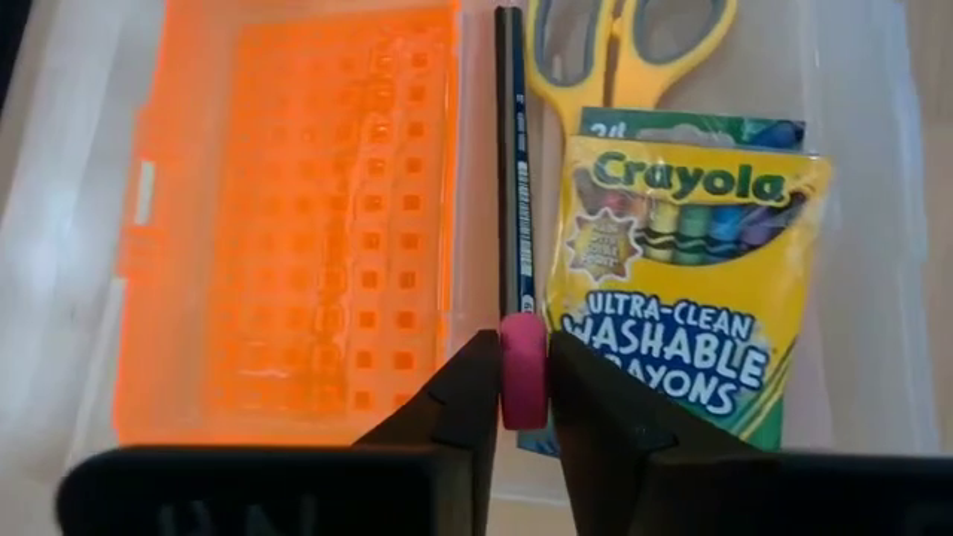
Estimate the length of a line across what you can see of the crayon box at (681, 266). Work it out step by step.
True span ≈ 6.7 cm
Opposite edges: (558, 243), (804, 290)
Span in pixels = √((804 − 558)² + (290 − 243)²) = 250 px
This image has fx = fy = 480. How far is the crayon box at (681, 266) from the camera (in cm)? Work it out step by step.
Depth = focal length × true span / span in pixels = 480 × 6.7 / 250 = 12.9 cm
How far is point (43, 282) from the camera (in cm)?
29.4
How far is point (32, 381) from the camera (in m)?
0.284
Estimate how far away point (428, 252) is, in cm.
20.6
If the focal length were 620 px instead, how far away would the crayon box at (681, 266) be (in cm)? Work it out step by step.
Depth = focal length × true span / span in pixels = 620 × 6.7 / 250 = 16.6 cm
